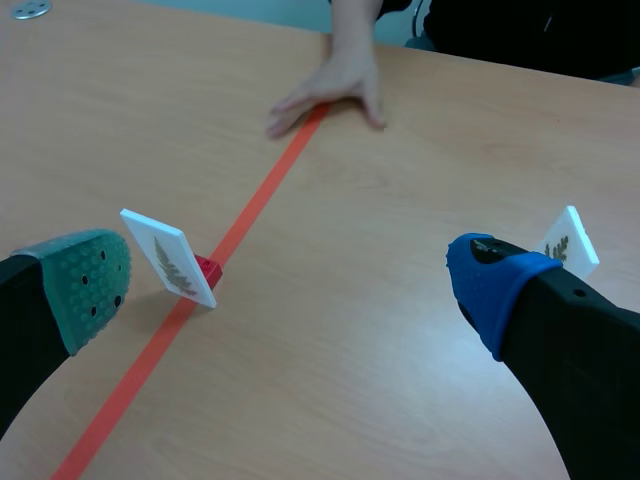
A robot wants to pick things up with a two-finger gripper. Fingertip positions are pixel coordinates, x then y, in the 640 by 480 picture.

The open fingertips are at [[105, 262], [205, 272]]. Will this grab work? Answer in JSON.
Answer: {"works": false, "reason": "slips"}

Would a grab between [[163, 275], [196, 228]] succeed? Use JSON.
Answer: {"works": true}

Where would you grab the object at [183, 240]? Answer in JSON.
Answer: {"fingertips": [[147, 267], [177, 222]]}

